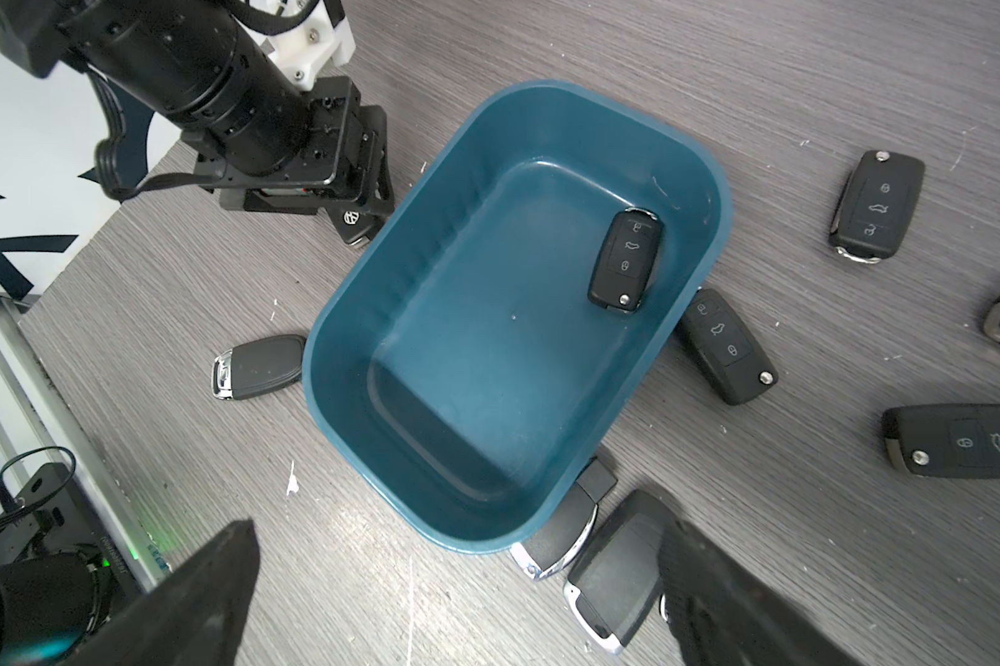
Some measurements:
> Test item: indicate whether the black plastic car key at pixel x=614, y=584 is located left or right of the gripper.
Right, no doubt.
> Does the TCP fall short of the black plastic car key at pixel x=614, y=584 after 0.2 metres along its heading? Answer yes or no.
No.
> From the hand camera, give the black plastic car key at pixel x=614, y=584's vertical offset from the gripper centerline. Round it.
The black plastic car key at pixel x=614, y=584 is 0.14 metres down.
